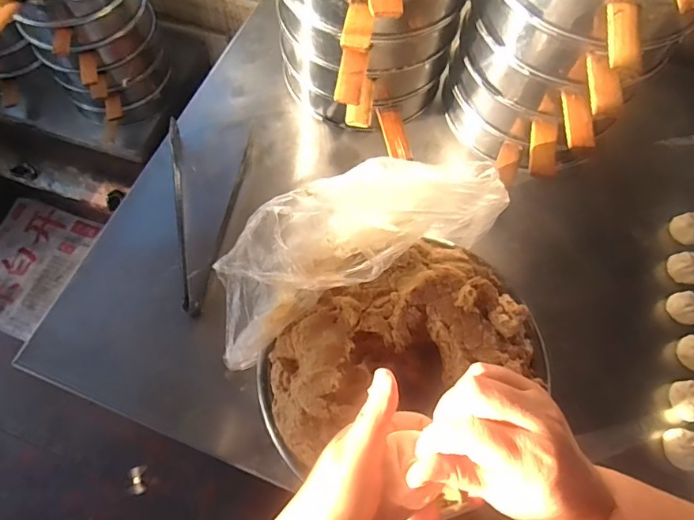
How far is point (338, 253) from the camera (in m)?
0.454
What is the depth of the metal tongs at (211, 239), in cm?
65.1
